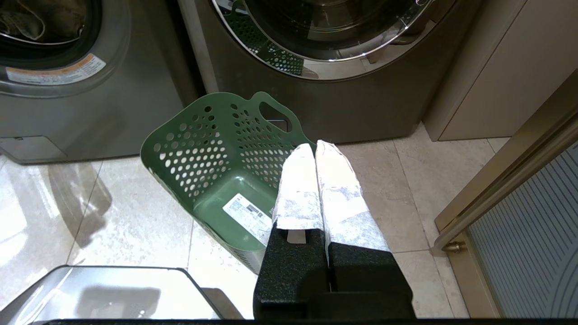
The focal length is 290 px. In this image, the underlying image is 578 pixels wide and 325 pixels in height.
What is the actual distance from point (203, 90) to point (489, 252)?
82.2 cm

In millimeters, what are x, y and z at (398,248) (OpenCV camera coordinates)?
(293, 233, 780)

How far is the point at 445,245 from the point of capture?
2.230 feet

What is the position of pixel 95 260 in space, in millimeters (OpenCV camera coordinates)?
(-514, 261, 759)

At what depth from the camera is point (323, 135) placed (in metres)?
0.93

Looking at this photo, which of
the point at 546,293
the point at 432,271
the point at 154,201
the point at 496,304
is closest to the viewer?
the point at 546,293

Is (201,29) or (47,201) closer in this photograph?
(201,29)

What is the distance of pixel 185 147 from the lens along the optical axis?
72.1 cm

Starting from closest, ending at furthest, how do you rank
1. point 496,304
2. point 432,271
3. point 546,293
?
1. point 546,293
2. point 496,304
3. point 432,271

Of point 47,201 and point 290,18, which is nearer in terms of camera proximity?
point 290,18

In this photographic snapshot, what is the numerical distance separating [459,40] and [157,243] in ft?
3.07

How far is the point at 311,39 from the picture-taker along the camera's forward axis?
65.6 centimetres

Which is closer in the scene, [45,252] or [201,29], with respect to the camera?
[201,29]

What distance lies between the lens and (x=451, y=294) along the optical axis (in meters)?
0.70

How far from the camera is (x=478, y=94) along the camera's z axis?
0.80 meters

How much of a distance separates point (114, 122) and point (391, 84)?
0.78 metres

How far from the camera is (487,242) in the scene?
62.5cm

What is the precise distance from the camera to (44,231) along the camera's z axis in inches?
31.86

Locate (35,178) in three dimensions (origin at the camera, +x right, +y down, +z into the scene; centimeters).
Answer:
(-81.0, 5.2, 91.3)

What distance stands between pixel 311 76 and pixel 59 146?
0.78 meters

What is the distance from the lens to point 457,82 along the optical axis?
80.2 centimetres

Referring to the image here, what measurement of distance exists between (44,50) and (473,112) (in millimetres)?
1178

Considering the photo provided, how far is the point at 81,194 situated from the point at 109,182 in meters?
0.09
